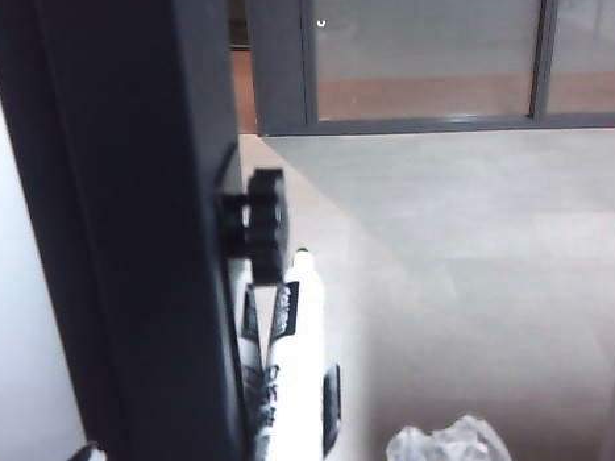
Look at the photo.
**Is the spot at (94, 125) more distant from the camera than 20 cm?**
no

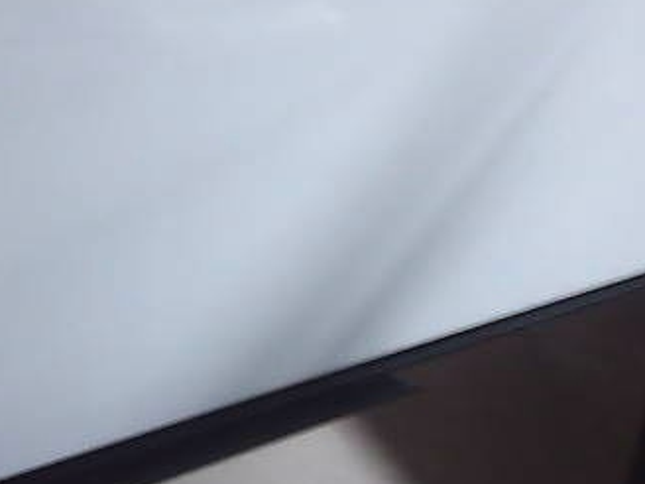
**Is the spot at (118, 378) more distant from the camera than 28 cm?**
yes

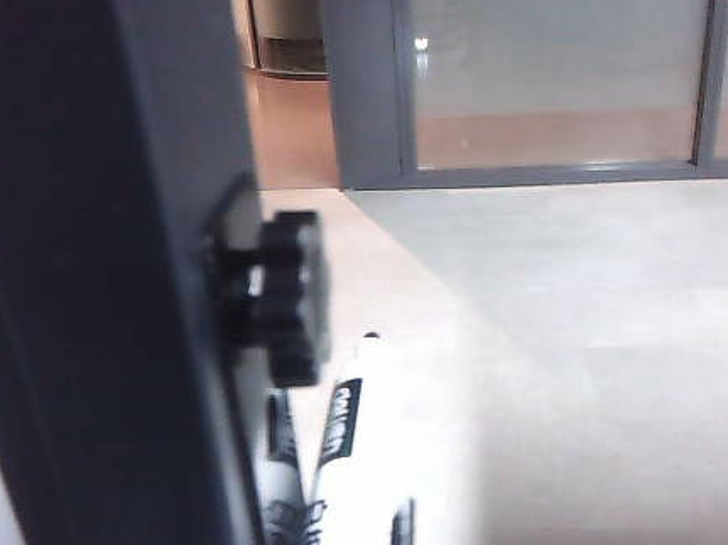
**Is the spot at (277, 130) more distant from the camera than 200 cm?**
yes

